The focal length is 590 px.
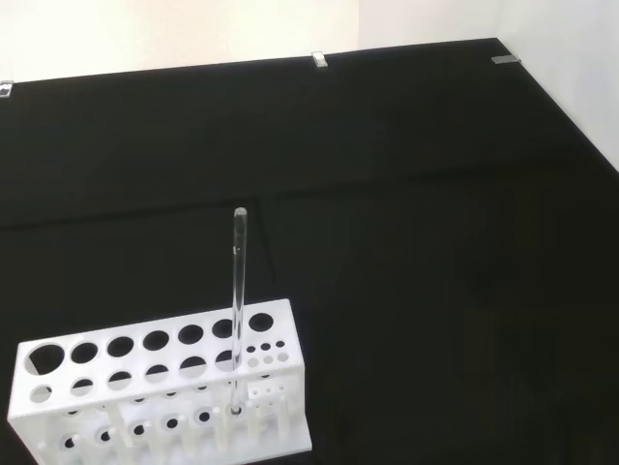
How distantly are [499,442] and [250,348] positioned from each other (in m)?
0.240

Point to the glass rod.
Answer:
[239,291]

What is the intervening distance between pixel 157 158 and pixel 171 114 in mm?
110

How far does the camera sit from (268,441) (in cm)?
52.2

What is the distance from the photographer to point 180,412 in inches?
21.38

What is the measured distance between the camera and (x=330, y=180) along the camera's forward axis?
2.603 ft

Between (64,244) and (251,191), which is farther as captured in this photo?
(251,191)

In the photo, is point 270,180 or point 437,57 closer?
point 270,180

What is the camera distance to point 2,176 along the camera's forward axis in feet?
2.572

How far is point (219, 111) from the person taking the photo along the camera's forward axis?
906 millimetres

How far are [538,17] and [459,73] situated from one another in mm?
155

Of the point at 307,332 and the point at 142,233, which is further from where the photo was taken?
the point at 142,233

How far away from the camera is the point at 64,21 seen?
36.05 inches

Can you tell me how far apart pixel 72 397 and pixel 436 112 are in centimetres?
67.1

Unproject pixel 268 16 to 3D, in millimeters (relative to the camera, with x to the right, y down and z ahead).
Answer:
(-74, -363, 997)

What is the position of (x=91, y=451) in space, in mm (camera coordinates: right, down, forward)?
(-187, 186, 506)

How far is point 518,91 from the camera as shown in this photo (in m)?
0.966

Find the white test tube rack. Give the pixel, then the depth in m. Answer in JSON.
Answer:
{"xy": [156, 388], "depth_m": 0.463}

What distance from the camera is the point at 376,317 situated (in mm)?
630
